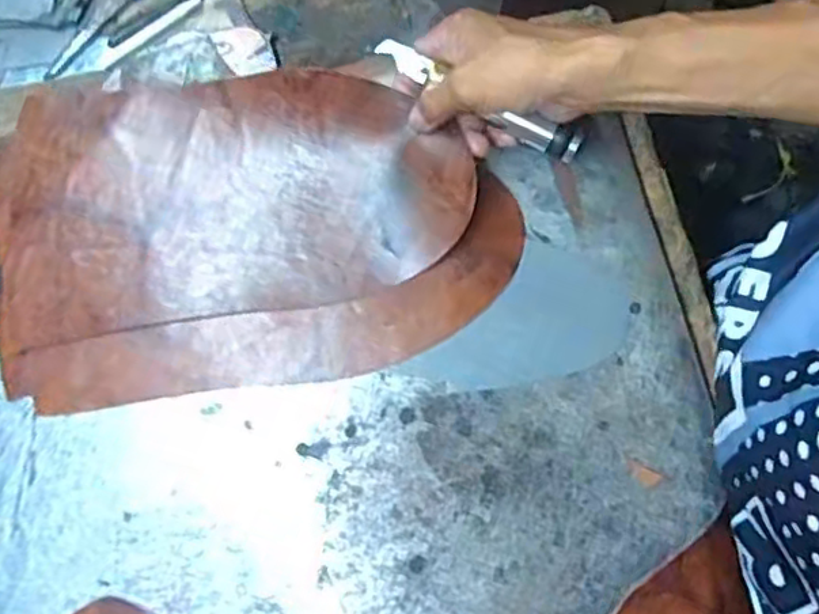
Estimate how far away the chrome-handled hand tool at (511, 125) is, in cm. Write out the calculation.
Edges: (375, 53), (579, 150)
Actual size across the view ≈ 14.4 cm
Size in pixels = √((579 − 375)² + (150 − 53)²) = 226 px
Focal length ≈ 780 px
Depth = focal length × actual size ÷ size in pixels = 780 × 14.4 ÷ 226 = 49.7 cm
